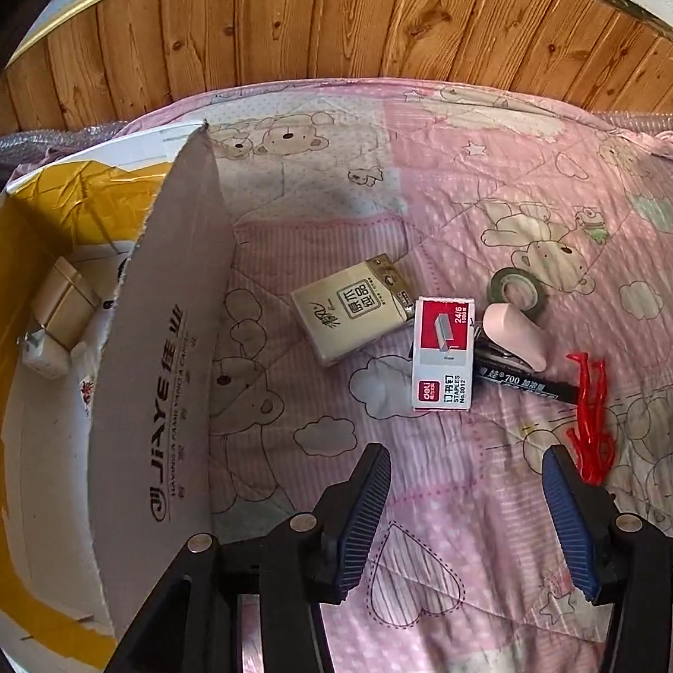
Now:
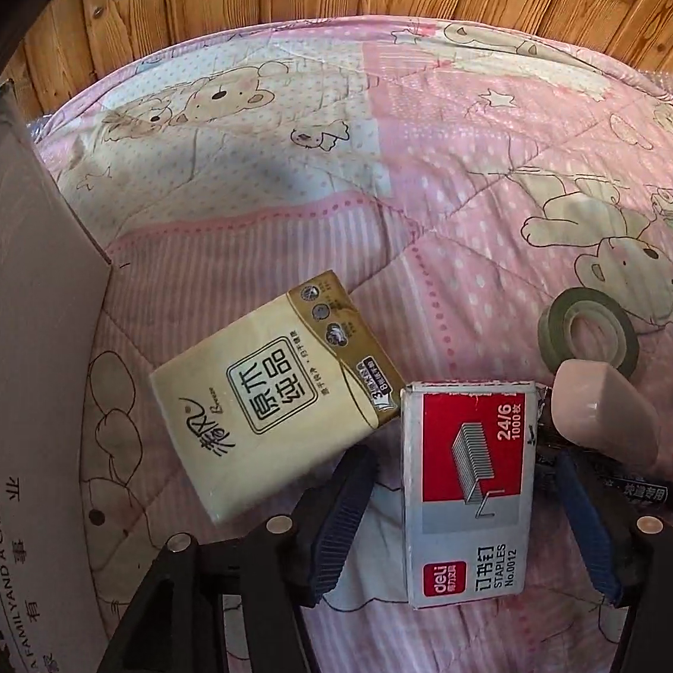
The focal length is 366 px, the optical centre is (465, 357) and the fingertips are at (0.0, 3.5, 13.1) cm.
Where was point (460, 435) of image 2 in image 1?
[438, 318]
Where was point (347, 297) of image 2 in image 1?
[392, 265]
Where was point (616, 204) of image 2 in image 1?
[546, 220]
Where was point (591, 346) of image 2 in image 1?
[516, 298]
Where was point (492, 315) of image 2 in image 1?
[461, 280]
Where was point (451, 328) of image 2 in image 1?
[440, 284]
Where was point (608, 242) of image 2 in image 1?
[536, 243]
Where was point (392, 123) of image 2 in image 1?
[407, 171]
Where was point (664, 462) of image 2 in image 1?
[560, 370]
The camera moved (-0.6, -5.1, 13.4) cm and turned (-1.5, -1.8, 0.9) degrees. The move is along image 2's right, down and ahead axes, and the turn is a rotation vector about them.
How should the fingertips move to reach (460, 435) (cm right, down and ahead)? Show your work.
In image 1: (438, 318)
Lens distortion: small
Without the rotation = (438, 318) rotated by (1.5, 1.8, -0.9) degrees = (449, 309)
Parallax in y = 309 - 435 = -126 px
Pixels from centre = 309 - 357 = -48 px
Depth = (focal length × move down - pixels from centre × move ahead) / parallax = (366 × (-5.1) - (-48) × 13.4) / (-126) = (-1866.6 - (-643.2)) / (-126) = -1223.4 / (-126) = 9.7 cm
Right of the camera = (x - centre x) × depth / focal length = (460 - 465) × 9.7 / 366 = -0.1 cm
Down from the camera = (y - centre y) × depth / focal length = (435 - 357) × 9.7 / 366 = 2.1 cm
From the fingertips = (right, down, depth) - fingertips = (-0.1, 2.1, 9.7) - (0.0, 3.5, 13.1) = (-0.1, -1.4, -3.4) cm
Between the fingers? no
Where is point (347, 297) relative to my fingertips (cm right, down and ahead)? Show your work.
In image 1: (392, 265)
Lens distortion: small
Without the rotation = (392, 265) rotated by (1.5, 1.8, -0.9) degrees = (402, 256)
Parallax in x = 402 - 347 = 55 px
Pixels from centre = 402 - 465 = -63 px
Depth = (focal length × move right - pixels from centre × move ahead) / parallax = (366 × (-0.6) - (-63) × 13.4) / 55 = (-219.6 - (-844.2)) / 55 = 624.6 / 55 = 11.4 cm
Right of the camera ≈ -3.8 cm
Down from the camera ≈ -1.9 cm
From the fingertips = (right, down, depth) - fingertips = (-3.8, -1.9, 11.4) - (0.0, 3.5, 13.1) = (-3.8, -5.4, -1.7) cm
Between the fingers? no
